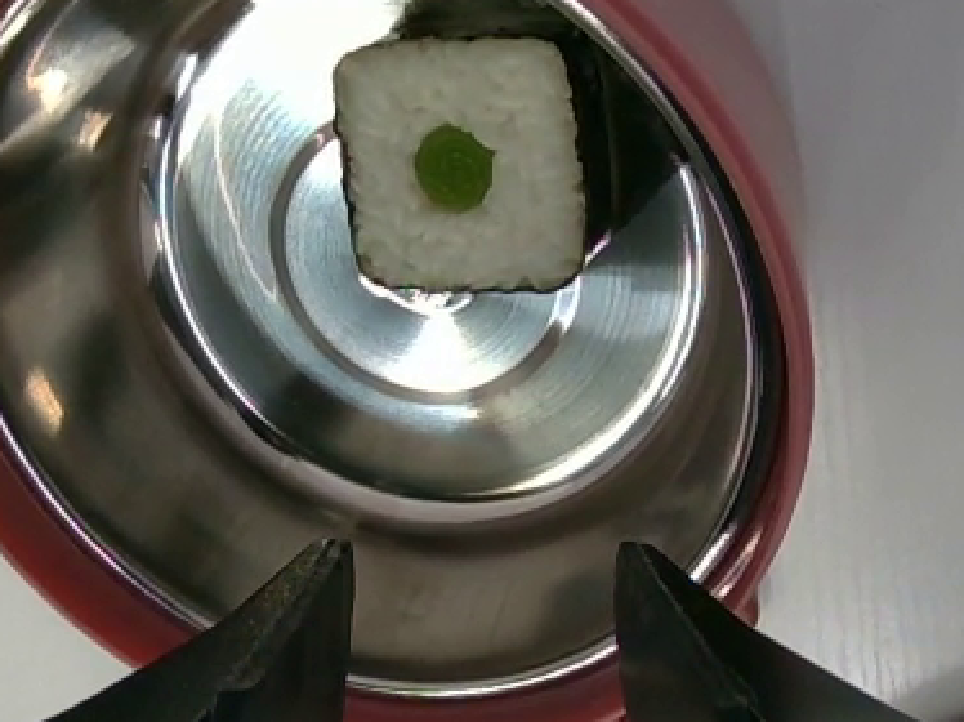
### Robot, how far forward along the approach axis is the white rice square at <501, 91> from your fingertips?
5.9 cm

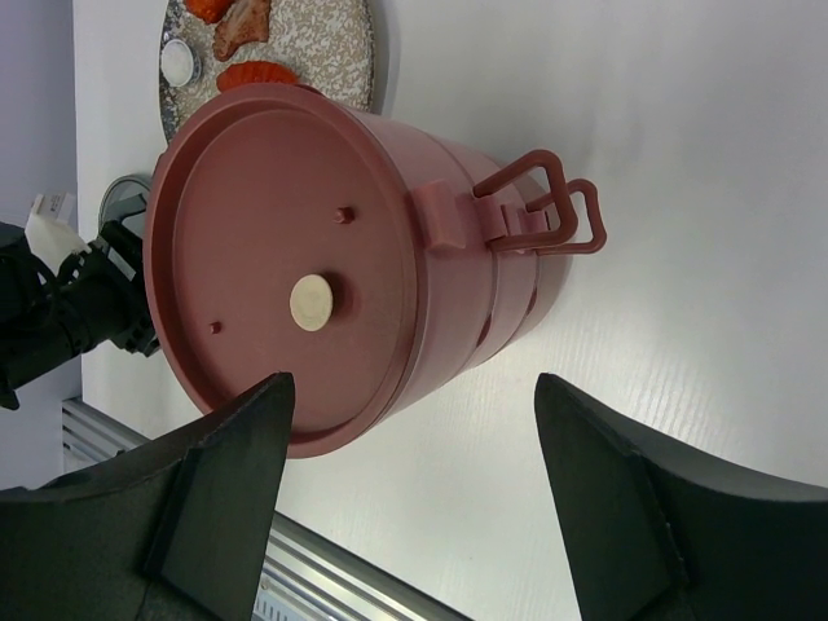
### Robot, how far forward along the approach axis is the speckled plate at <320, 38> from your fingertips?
38.1 cm

